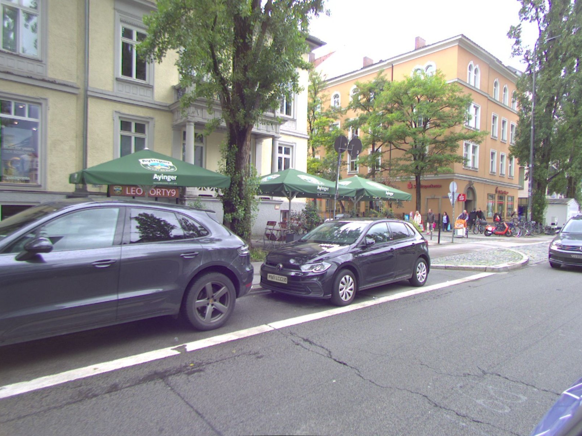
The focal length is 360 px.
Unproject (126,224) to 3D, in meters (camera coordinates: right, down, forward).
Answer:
(-1.87, 0.07, 4.06)

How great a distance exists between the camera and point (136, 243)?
4003 mm

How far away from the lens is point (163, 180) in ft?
28.4

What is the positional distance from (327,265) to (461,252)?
9.43m

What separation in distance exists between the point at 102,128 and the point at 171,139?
2.77 m

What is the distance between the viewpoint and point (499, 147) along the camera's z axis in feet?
130

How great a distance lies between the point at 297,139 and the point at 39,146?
40.6 feet

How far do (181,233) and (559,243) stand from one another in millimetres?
11324

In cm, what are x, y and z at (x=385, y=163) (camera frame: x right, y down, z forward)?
(1006, -565, 3882)

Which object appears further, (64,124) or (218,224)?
(64,124)

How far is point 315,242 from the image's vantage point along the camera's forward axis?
22.4 ft

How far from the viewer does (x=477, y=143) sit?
117 feet

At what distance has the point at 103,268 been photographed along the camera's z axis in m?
3.76

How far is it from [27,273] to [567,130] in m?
36.5

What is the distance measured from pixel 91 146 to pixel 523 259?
15667mm

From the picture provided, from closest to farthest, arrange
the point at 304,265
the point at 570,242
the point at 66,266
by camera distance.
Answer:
the point at 66,266, the point at 304,265, the point at 570,242

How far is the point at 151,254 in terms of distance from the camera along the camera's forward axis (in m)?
4.07

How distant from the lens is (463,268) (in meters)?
10.1

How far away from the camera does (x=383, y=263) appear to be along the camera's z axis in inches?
264

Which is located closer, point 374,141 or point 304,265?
point 304,265

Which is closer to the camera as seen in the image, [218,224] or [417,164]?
[218,224]

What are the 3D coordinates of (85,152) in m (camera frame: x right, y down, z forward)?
(-7.92, -2.42, 13.73)

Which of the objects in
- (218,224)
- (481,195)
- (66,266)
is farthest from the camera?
(481,195)
